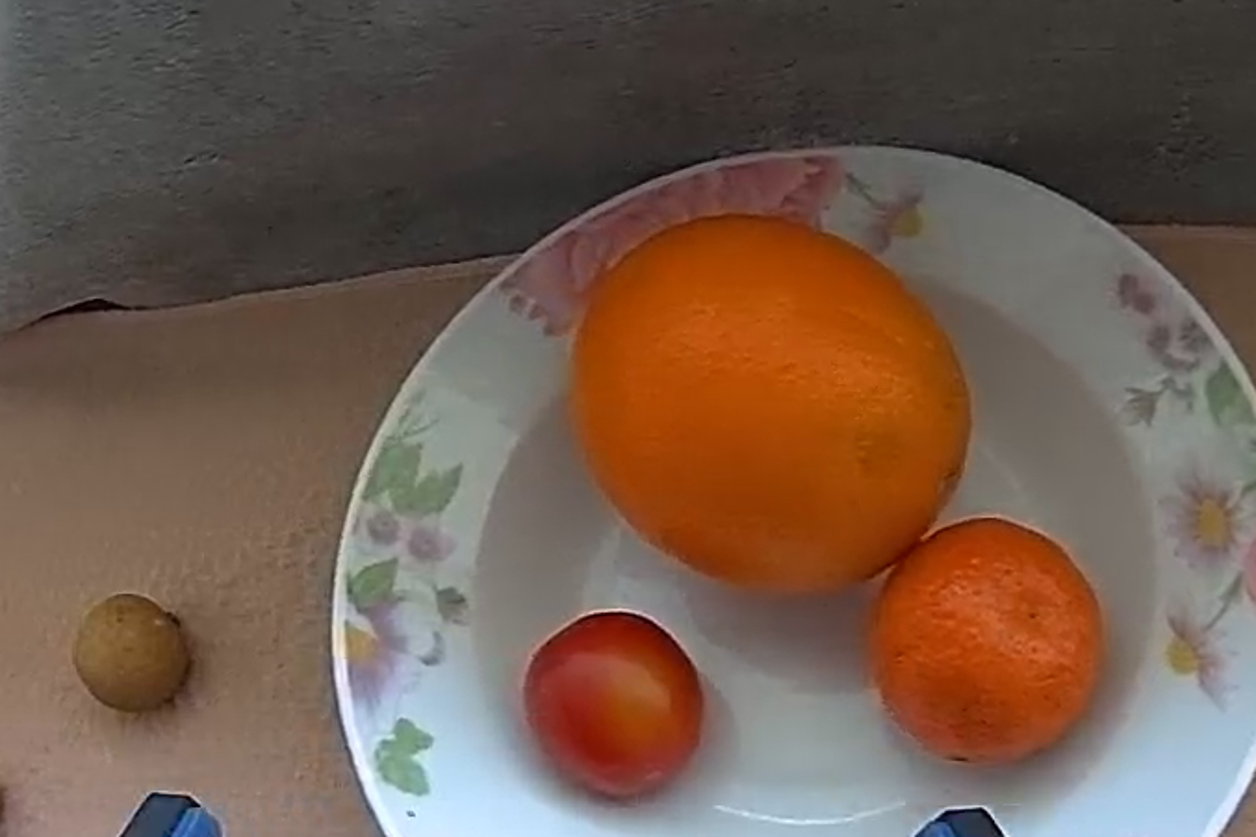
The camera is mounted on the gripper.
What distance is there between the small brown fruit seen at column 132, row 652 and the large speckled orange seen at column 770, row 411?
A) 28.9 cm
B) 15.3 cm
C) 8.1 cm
B) 15.3 cm

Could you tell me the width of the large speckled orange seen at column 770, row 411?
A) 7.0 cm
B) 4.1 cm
A) 7.0 cm

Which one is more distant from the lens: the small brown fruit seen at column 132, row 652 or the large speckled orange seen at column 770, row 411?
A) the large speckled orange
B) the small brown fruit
B) the small brown fruit

